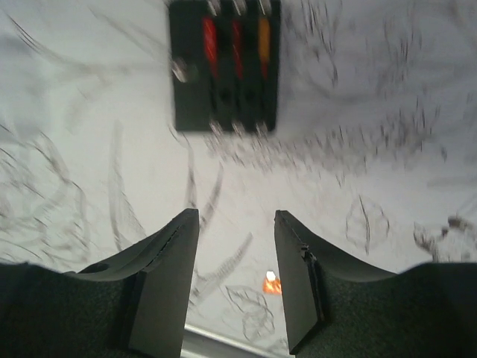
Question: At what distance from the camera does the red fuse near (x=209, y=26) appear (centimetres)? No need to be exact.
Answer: 16

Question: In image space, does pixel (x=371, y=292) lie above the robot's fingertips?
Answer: no

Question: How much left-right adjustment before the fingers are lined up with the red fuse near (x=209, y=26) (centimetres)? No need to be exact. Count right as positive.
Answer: -1

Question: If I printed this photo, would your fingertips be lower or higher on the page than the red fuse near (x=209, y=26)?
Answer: lower

